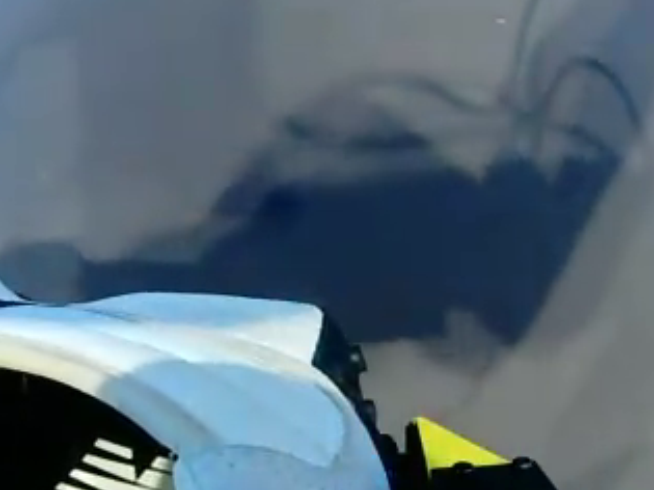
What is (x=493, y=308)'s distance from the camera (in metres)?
0.258

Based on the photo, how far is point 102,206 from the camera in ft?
0.824

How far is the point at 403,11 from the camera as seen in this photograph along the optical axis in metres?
0.257

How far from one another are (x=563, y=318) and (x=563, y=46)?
0.195m

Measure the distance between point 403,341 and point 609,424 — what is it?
18.1 cm

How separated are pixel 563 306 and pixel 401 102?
0.170 metres

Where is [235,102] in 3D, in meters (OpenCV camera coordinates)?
(-0.057, -0.086, 0.254)

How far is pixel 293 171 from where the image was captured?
0.836 feet

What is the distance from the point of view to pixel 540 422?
258 mm

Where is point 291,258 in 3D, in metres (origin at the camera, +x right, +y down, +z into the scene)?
(-0.021, 0.008, 0.254)

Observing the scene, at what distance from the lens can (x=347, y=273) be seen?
25.5 centimetres

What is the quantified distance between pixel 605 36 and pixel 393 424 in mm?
325

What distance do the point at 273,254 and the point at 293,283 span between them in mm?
21

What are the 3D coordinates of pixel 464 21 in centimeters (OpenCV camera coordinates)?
(8.8, -15.1, 25.8)

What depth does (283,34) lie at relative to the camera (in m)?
0.255

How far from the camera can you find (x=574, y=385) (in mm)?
259

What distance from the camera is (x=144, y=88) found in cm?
25.2

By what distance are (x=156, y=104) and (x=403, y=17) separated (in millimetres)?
167
